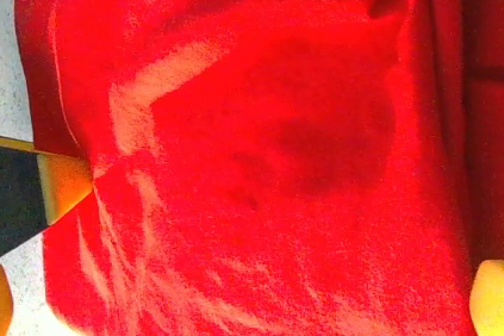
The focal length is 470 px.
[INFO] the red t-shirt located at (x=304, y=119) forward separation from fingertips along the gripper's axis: 0.072 metres
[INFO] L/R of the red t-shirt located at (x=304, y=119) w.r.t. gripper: right
